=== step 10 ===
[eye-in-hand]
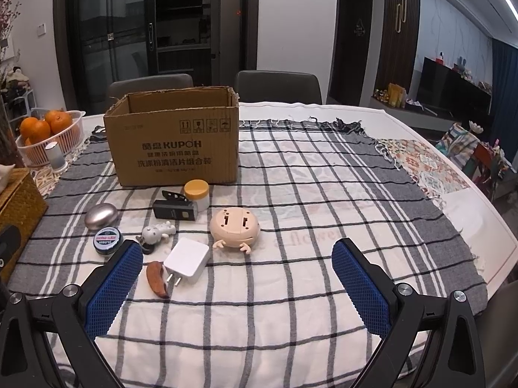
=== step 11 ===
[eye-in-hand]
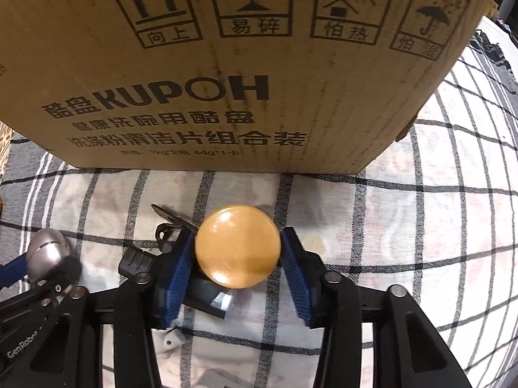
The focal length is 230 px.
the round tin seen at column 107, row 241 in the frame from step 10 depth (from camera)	0.289m
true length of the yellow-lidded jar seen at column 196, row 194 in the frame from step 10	0.055m
